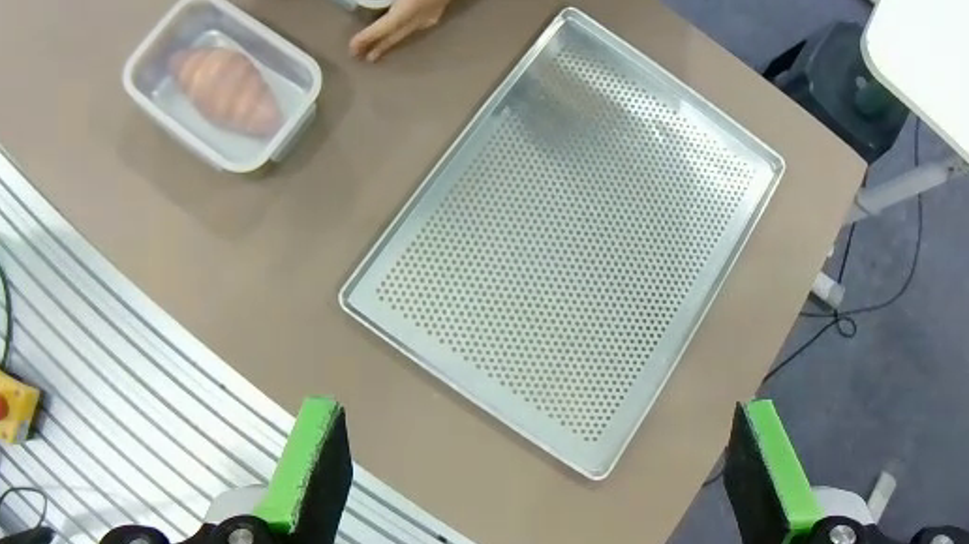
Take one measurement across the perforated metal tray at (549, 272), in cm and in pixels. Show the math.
True size ≈ 30.4 cm
Edges: (449, 152), (695, 324)
Size in pixels = √((695 - 449)² + (324 - 152)²) = 300 px
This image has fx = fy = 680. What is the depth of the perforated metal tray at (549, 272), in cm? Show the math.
Depth = focal length · true size / size in pixels = 680 · 30.4 / 300 = 68.9 cm
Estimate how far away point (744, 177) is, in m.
0.727
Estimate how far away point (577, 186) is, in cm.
69.0
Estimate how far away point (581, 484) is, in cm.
62.2
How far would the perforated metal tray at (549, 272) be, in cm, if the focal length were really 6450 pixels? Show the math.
Depth = focal length · true size / size in pixels = 6450 · 30.4 / 300 = 653.6 cm
